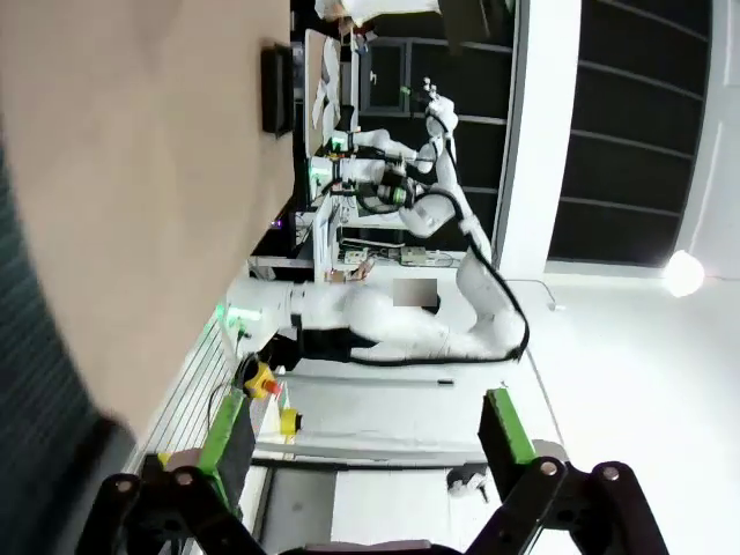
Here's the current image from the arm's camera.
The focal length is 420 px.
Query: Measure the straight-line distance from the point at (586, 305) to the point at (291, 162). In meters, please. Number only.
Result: 4.71
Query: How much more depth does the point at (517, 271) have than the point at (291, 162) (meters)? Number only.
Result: 4.21
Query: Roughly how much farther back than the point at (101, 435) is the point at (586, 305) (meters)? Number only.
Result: 4.43
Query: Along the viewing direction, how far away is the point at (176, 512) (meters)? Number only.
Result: 0.09
